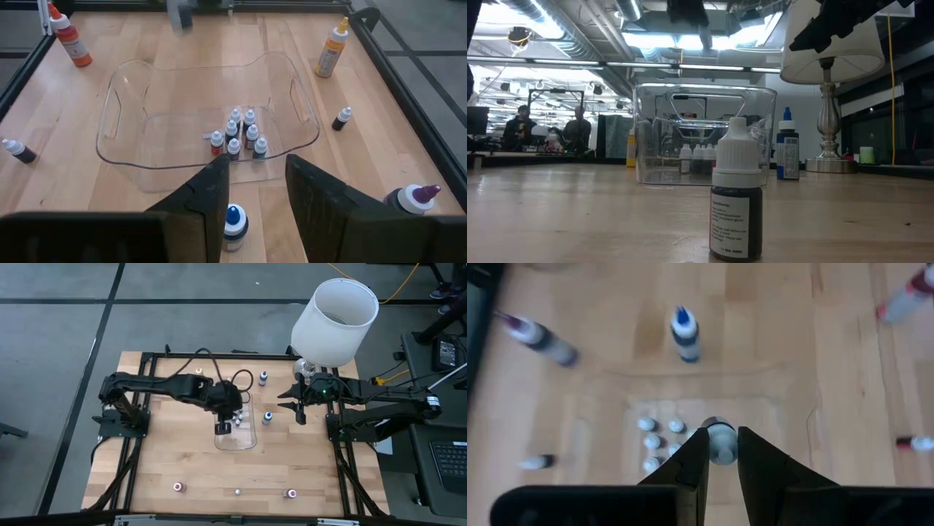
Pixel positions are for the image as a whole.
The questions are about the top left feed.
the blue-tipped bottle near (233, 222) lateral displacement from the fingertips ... 11 millimetres to the left
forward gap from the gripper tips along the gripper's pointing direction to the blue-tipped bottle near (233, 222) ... 90 millimetres
